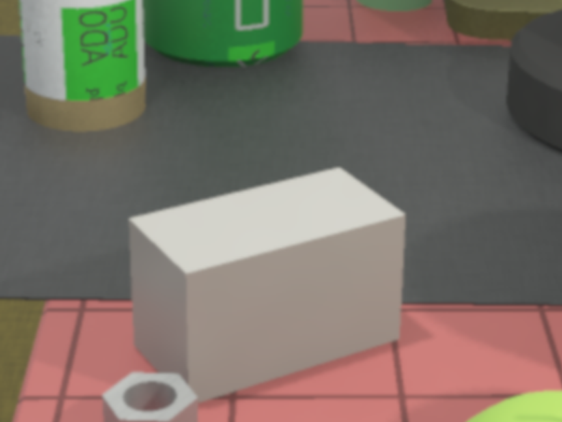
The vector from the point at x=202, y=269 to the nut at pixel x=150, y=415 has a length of 47 millimetres.
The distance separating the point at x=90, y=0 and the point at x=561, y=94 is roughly 209 millimetres.
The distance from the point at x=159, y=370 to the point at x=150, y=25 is 292 millimetres.
